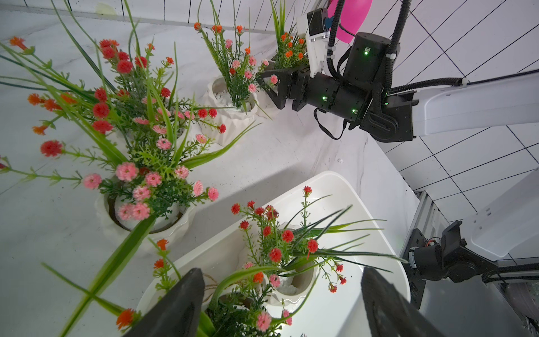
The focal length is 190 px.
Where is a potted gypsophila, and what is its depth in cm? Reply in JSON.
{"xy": [150, 193], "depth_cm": 13.1}
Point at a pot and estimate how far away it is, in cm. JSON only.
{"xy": [236, 120], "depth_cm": 30.1}
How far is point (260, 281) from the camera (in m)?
0.148
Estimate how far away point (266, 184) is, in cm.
35.9
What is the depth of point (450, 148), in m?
0.567
